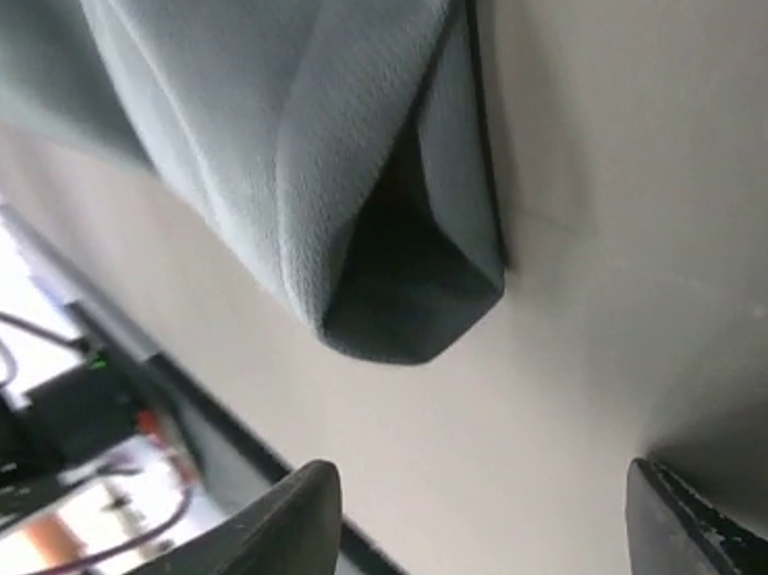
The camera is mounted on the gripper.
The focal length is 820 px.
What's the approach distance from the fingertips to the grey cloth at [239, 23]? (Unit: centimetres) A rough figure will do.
4 centimetres
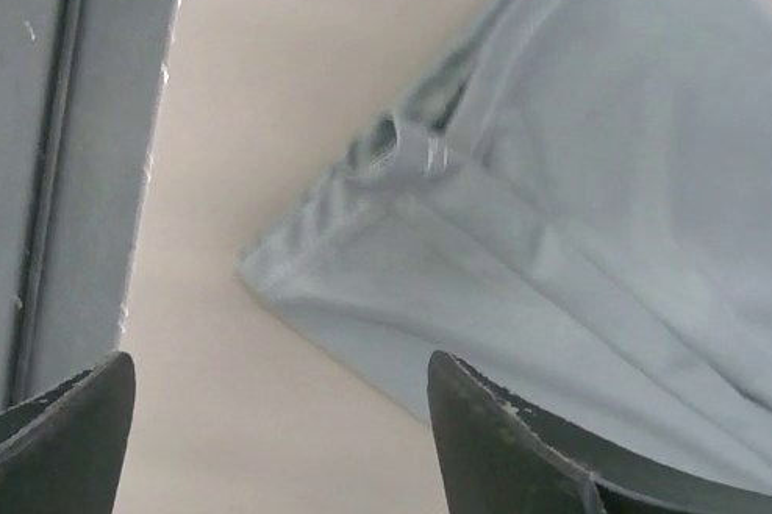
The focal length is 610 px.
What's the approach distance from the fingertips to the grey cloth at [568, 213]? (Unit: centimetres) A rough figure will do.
10 centimetres
